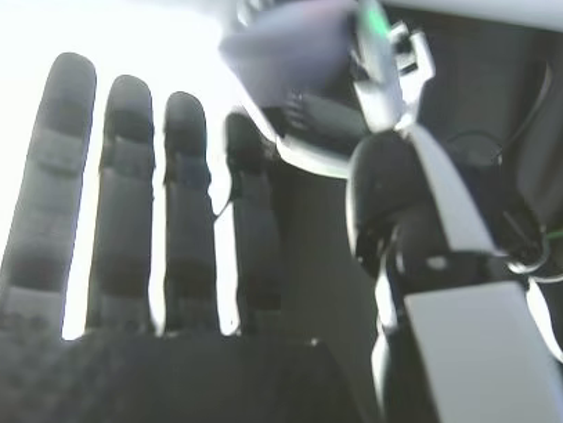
[request] Need depth of the spot at [458, 57] from the camera. [centimeters]
[reply] 82.3 centimeters
[request] How far does the spot at [522, 69] lie from the point of view of this shot, in centimeters?
[reply] 80.4 centimeters
[request] How much distance separates the camera from the spot at [522, 97], in centimeters?
[reply] 81.3 centimeters
[request] Has the spot at [455, 80] got more than 40 centimeters of space between it and the camera? (yes/no)
[reply] yes
[request] Give an estimate of the distance between the spot at [458, 57] and the spot at [512, 33]. [centimeters]
[reply] 9.1 centimeters
[request] Guess how far the spot at [512, 33] is from the lens. [centimeters]
[reply] 79.6 centimeters
